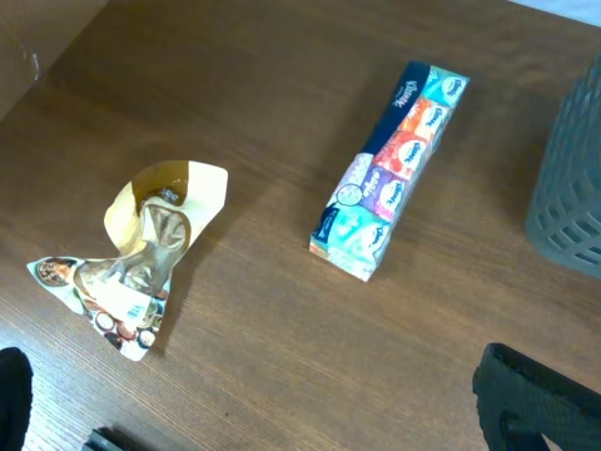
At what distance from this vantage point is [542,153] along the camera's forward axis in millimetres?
513

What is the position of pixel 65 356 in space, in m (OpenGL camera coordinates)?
(-0.248, -0.138, -0.411)

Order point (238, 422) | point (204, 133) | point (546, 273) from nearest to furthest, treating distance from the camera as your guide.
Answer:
point (238, 422)
point (546, 273)
point (204, 133)

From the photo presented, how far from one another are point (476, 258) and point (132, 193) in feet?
1.235

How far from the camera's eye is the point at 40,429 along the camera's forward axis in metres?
0.385

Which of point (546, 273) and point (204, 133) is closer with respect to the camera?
point (546, 273)

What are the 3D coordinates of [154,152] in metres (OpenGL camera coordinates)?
(-0.186, 0.093, -0.507)

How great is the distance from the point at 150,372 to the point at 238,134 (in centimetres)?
29.9

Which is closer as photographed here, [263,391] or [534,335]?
[263,391]

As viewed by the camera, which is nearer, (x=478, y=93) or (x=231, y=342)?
(x=231, y=342)

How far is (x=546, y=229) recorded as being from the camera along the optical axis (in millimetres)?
426

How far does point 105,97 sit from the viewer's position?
53.9 centimetres

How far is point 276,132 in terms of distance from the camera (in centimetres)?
52.0

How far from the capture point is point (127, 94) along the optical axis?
1.775ft

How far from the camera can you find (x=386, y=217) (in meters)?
0.415

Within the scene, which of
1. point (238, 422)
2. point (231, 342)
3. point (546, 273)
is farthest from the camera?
point (546, 273)

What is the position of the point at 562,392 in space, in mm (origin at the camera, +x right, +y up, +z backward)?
(47, -30, -75)

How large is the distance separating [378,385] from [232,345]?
0.153 meters

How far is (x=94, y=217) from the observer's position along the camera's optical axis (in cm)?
47.2

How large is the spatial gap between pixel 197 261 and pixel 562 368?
1.290ft

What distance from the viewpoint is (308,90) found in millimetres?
545

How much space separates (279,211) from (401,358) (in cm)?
20.7

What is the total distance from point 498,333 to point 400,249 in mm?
130
